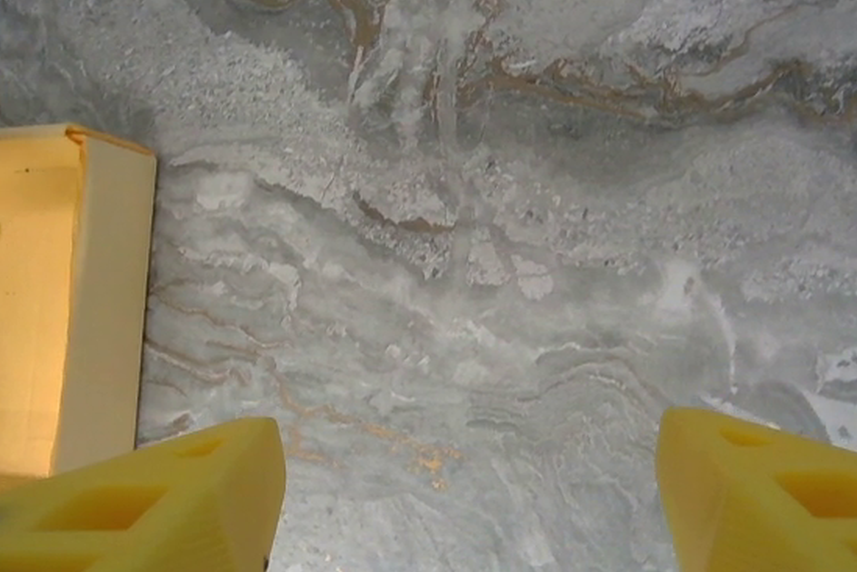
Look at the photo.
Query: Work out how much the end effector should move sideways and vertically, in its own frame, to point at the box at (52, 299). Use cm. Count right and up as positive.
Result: (-16.7, -6.5)
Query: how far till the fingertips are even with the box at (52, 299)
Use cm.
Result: 13.8
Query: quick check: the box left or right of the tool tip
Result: left
